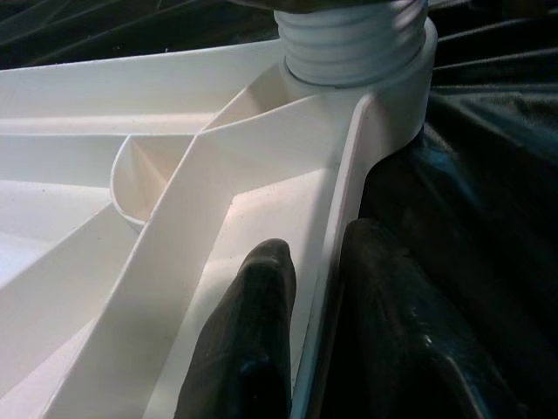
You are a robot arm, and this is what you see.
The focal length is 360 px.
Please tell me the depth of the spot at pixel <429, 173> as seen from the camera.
0.133m
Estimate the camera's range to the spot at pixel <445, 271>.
0.110m
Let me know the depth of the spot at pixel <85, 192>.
0.201m
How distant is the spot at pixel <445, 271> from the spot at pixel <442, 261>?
0.004m
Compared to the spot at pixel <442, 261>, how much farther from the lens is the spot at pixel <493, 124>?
0.024m
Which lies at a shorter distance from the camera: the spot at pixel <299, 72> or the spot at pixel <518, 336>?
the spot at pixel <518, 336>
